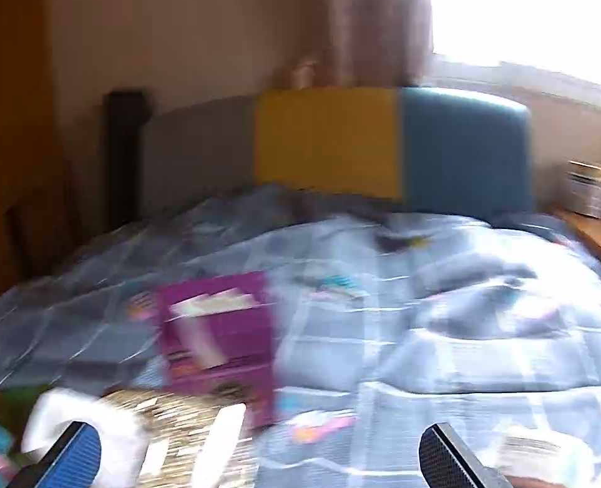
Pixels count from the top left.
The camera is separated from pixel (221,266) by 64 centimetres.
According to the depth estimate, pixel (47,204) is 126 centimetres from the camera.
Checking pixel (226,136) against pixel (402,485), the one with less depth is pixel (402,485).
